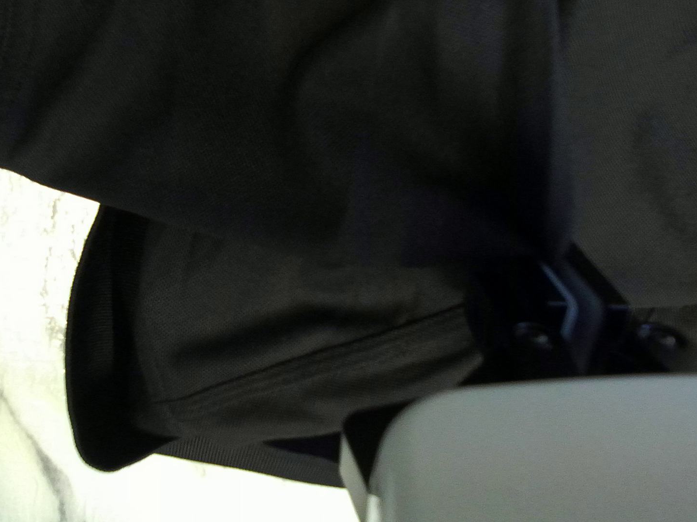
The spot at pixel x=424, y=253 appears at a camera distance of 16.1 cm.
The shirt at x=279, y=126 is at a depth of 15.4 cm.
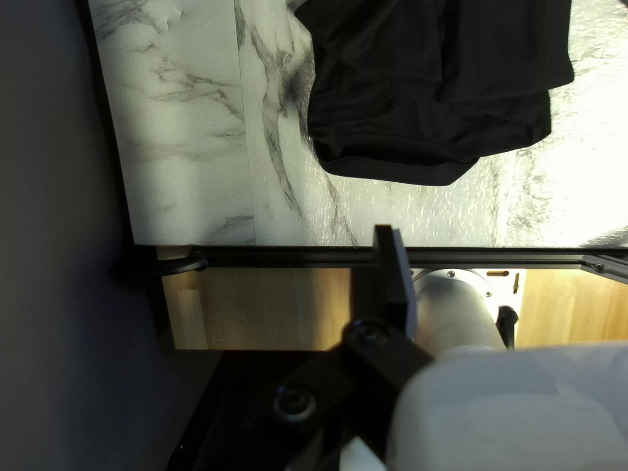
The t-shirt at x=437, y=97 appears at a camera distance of 49.4 cm.
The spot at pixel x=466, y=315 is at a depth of 48.3 cm.
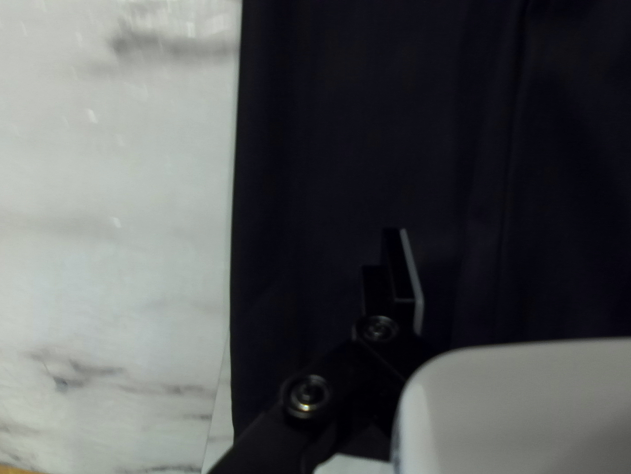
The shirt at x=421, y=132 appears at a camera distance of 19.1 cm.
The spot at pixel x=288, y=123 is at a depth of 19.2 cm.
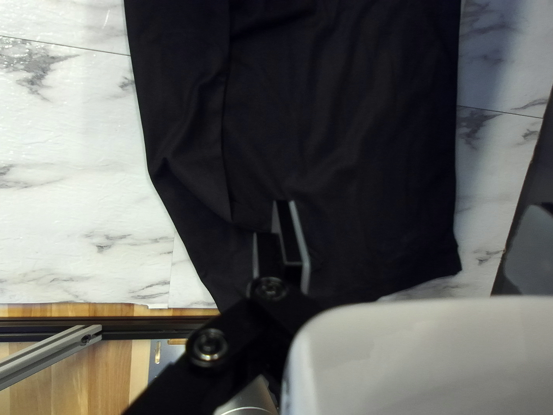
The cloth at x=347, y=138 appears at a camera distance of 48.7 cm.
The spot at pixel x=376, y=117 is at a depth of 49.0 cm.
